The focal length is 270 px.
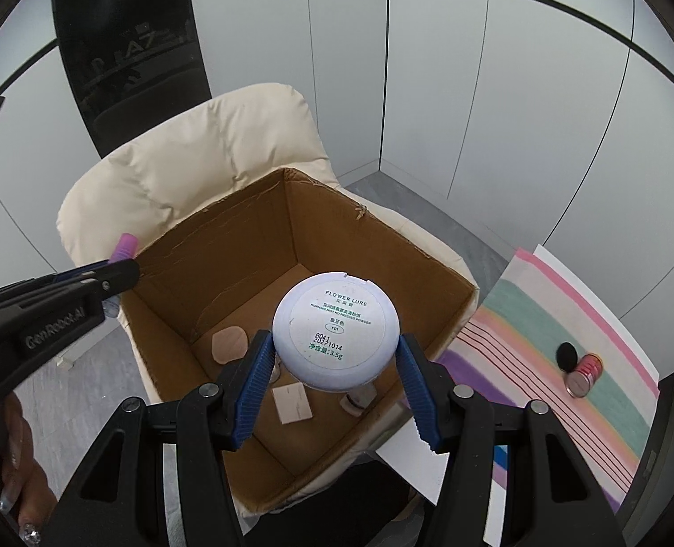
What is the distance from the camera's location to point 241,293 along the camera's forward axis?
18.09 inches

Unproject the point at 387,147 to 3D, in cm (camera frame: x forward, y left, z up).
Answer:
(125.2, -25.1, 62.7)

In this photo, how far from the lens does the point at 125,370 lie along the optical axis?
30.86 inches

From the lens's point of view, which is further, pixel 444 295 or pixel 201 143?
pixel 201 143

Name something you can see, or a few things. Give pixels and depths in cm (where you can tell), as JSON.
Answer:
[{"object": "box", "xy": [331, 218], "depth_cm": 35.3}, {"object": "cream padded chair", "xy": [176, 174], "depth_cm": 38.2}, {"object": "round white powder compact", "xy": [336, 329], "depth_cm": 11.3}, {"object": "striped mat", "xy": [554, 298], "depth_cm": 41.9}, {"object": "red can", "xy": [586, 373]}, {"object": "pink cap", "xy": [124, 244], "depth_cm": 15.9}]

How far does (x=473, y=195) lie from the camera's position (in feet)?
3.289

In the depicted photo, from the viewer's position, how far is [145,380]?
0.289 m

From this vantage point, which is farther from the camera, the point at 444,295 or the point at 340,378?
the point at 444,295

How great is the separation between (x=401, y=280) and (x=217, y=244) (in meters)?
0.252

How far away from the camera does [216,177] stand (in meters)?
0.435

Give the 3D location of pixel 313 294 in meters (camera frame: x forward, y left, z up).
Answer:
(0.122, 0.011, -0.009)

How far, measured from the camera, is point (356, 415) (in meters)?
0.356

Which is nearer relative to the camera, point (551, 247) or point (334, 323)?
point (334, 323)

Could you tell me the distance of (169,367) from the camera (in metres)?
0.242

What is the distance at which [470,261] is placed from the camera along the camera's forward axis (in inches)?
41.06

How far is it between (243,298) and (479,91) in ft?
3.179

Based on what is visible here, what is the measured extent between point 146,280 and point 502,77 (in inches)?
41.58

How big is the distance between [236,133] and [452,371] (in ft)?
1.734
